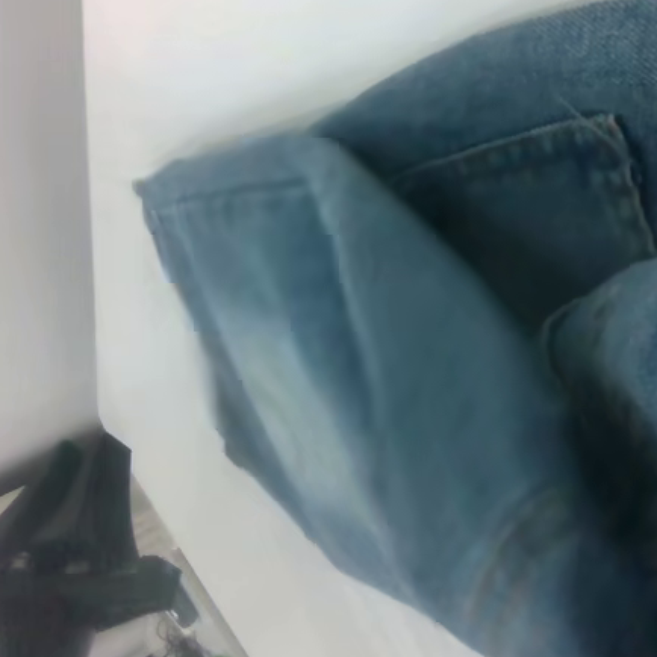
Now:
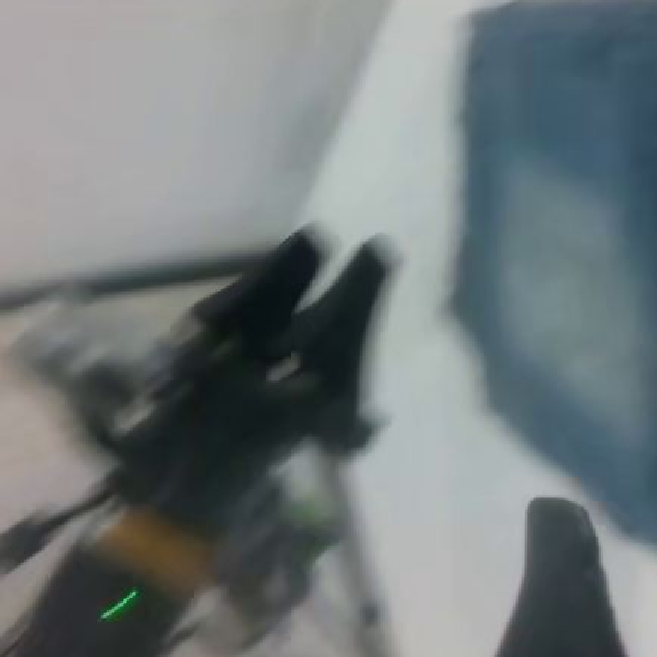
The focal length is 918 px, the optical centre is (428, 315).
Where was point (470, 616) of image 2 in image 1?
out of view
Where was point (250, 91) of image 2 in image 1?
out of view
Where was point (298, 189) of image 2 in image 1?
[93, 369]
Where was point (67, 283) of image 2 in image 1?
out of view
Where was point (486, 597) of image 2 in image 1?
out of view
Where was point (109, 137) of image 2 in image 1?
out of view
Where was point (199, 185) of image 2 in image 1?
out of view
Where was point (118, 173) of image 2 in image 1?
out of view
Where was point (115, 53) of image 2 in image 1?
out of view
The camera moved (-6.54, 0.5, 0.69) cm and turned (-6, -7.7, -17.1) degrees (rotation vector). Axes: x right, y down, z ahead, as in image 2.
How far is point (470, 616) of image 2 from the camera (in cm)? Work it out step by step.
Same point in image 1: out of view, so can't triangulate
Estimated depth ≈ 74.9 cm
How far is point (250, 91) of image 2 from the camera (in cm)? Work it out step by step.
Same point in image 1: out of view, so can't triangulate
Estimated depth ≈ 78.6 cm
